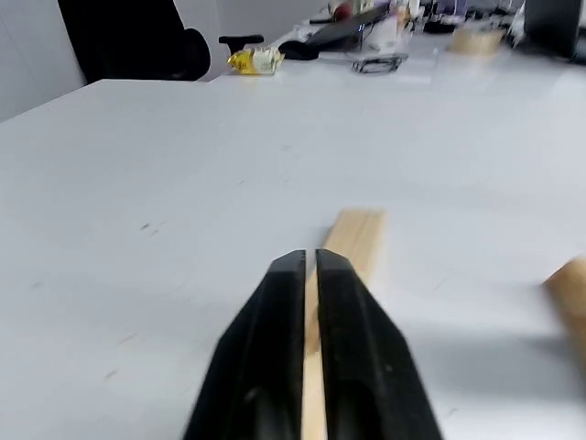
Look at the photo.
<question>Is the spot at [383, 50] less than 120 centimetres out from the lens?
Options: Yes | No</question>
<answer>Yes</answer>
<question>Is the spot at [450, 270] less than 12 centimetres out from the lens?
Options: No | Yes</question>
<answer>No</answer>
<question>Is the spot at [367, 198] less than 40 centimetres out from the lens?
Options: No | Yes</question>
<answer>Yes</answer>
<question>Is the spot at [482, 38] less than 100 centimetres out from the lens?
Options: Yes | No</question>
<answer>Yes</answer>
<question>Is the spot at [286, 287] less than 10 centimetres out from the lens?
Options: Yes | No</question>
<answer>Yes</answer>
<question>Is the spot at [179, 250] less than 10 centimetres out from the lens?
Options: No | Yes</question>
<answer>No</answer>
